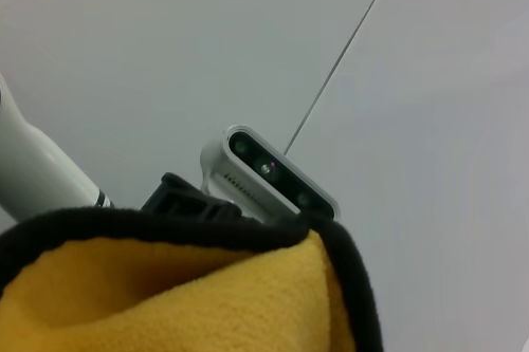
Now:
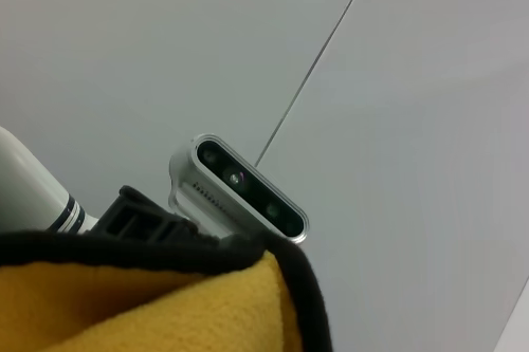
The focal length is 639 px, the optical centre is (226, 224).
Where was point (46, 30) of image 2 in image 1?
[72, 32]
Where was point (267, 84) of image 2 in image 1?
[290, 82]
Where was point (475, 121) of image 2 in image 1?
[501, 116]
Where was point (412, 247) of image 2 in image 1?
[437, 245]
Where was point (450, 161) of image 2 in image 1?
[475, 157]
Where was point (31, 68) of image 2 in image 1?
[58, 70]
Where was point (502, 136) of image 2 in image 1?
[528, 132]
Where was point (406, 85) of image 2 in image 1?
[431, 81]
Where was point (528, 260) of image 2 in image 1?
out of view
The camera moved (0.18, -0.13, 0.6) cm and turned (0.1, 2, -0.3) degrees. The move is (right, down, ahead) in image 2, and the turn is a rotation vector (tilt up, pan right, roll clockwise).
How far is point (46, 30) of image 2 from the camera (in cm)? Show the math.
Match in image 1: (72, 32)
Lens distortion: small
Without the rotation = (72, 32) rotated by (-0.1, -2, 0.3) degrees = (49, 31)
Disparity in x = 49 - 46 = 3 px, too small to triangulate
Depth ≈ 67.1 cm
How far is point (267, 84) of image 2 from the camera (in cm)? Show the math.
Match in image 1: (290, 82)
Lens distortion: small
Without the rotation = (290, 82) rotated by (-0.1, -2, 0.3) degrees = (268, 84)
Disparity in x = 268 - 267 = 1 px, too small to triangulate
Depth ≈ 74.5 cm
